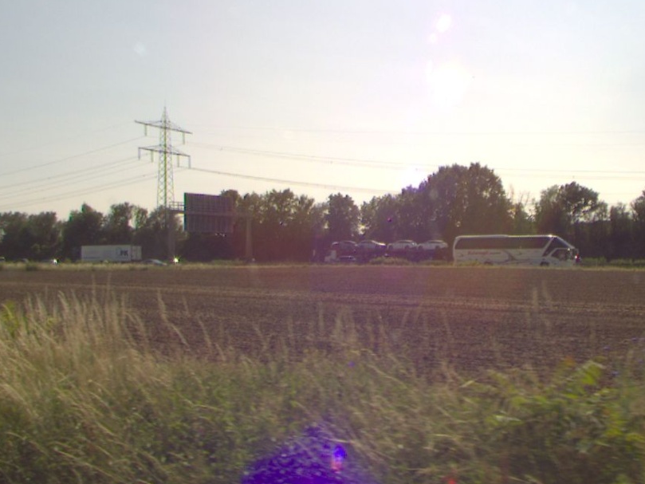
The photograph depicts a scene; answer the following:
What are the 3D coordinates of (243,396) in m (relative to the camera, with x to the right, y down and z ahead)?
(-0.63, 1.21, 6.35)

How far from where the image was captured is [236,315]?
20.2m

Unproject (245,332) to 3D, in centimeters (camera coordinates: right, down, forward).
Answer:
(-154, 180, 1603)

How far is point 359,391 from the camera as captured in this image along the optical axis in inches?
223

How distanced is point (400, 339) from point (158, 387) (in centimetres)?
863

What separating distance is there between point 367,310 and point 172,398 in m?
16.4

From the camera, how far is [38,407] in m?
6.30

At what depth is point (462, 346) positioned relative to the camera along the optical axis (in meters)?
13.7

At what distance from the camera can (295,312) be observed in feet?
69.3

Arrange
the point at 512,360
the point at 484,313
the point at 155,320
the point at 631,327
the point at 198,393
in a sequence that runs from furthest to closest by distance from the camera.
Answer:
1. the point at 484,313
2. the point at 155,320
3. the point at 631,327
4. the point at 512,360
5. the point at 198,393

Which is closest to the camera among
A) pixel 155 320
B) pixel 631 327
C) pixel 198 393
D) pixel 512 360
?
pixel 198 393

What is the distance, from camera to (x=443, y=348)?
13446mm

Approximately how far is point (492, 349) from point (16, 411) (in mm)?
8827

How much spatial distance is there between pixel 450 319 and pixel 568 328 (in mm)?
3158

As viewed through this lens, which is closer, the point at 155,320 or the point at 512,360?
the point at 512,360

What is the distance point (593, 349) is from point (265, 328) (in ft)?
23.0

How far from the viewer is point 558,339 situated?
15005 mm

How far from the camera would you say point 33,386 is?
6.75 m

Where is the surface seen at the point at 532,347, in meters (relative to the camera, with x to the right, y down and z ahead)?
(3.72, 1.80, 13.56)

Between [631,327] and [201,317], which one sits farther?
[201,317]

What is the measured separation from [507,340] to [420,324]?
3692 mm

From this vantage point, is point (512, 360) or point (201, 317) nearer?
point (512, 360)

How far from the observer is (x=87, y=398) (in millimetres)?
6047
